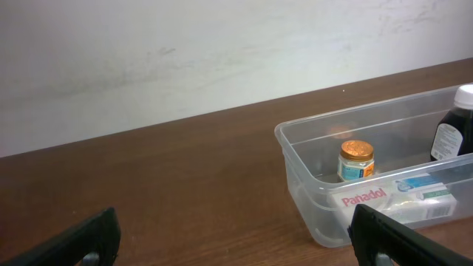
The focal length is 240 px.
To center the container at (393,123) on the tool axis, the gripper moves 219 mm to the right and 62 mm down.
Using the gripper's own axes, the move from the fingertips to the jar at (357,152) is 157 mm to the right, 88 mm down and 199 mm forward.
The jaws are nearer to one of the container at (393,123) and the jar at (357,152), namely the jar.
